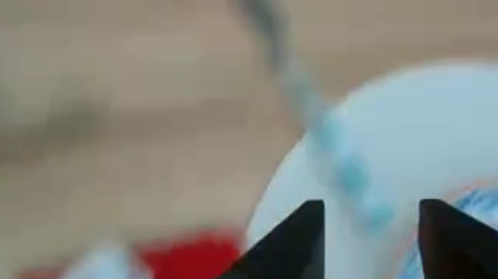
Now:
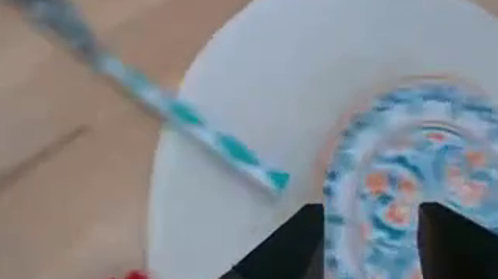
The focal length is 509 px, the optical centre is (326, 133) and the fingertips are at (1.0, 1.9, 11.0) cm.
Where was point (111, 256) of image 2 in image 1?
[222, 212]
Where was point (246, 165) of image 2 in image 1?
[358, 191]
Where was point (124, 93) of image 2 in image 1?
[285, 98]
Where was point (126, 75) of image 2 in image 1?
[295, 85]
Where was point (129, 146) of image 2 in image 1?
[269, 139]
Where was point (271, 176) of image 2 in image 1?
[376, 209]
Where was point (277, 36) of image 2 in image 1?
[430, 100]
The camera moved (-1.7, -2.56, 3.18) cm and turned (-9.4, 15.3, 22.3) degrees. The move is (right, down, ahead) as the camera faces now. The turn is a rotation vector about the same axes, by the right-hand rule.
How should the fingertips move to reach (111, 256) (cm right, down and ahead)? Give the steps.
Match in image 1: (222, 212)
Lens distortion: small
With the camera's turn undone = (222, 212) rotated by (9.4, -15.3, -22.3) degrees = (101, 196)
Disparity in y = 196 - 256 = -60 px
Pixels from centre = 196 - 133 = 63 px
Depth = (focal length * move down - pixels from centre * move ahead) / disparity = (509 * (-2.56) - 63 * 3.18) / (-60) = (-1303.04 - 200.34) / (-60) = -1503.38 / (-60) = 25.1 cm
Right of the camera = (x - centre x) * depth / focal length = (111 - 326) * 25.1 / 509 = -10.6 cm
Down from the camera = (y - centre y) * depth / focal length = (256 - 133) * 25.1 / 509 = 6.1 cm
Offset = (right, down, depth) - fingertips = (-10.6, 6.1, 25.1) - (1.0, 1.9, 11.0) = (-11.6, 4.2, 14.1) cm
Between the fingers? no
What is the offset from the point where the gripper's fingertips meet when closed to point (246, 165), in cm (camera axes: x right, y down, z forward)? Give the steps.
Match in image 1: (358, 191)
Lens distortion: small
With the camera's turn undone = (358, 191) rotated by (9.4, -15.3, -22.3) degrees = (228, 119)
Disparity in y = 119 - 165 = -46 px
Pixels from centre = 119 - 133 = -14 px
Depth = (focal length * move down - pixels from centre * move ahead) / disparity = (509 * (-2.56) - (-14) * 3.18) / (-46) = (-1303.04 - (-44.52)) / (-46) = -1258.52 / (-46) = 27.4 cm
Right of the camera = (x - centre x) * depth / focal length = (246 - 326) * 27.4 / 509 = -4.3 cm
Down from the camera = (y - centre y) * depth / focal length = (165 - 133) * 27.4 / 509 = 1.7 cm
Offset = (right, down, depth) - fingertips = (-4.3, 1.7, 27.4) - (1.0, 1.9, 11.0) = (-5.3, -0.2, 16.4) cm
Between the fingers? no
